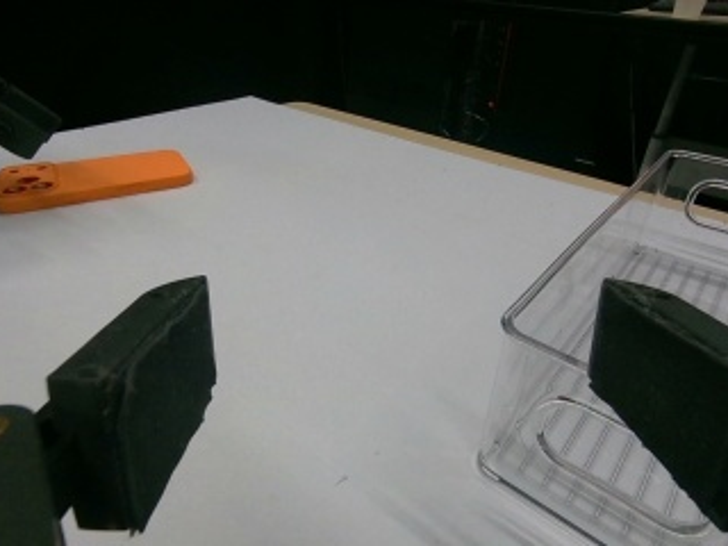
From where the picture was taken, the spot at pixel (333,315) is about 29 centimeters away.
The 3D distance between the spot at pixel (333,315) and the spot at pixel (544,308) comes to 13 centimeters.
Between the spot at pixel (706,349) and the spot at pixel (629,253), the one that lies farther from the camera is the spot at pixel (629,253).
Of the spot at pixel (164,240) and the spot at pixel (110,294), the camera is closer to the spot at pixel (110,294).
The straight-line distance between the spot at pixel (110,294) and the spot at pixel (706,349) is 30 centimeters.
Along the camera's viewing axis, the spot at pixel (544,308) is 19 centimeters out.
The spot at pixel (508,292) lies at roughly 31 centimeters from the camera.
